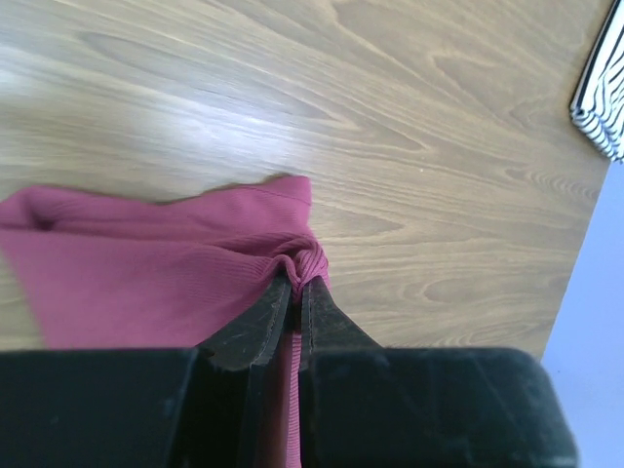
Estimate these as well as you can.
> Distance between the point at (582, 147) and the point at (531, 231) please
Measure in metres. Leave out the unit.
0.141
> The point at (582, 147) is how far from the camera in metres? Leave out the unit.
0.515
> For the point at (592, 261) and the point at (361, 198), which is farther from the camera?
point at (592, 261)
> hey which is further back, the point at (154, 27) or the point at (531, 231)
point at (531, 231)
> Depth check: which is nearer the camera, the point at (407, 445) or the point at (389, 22)?
point at (407, 445)
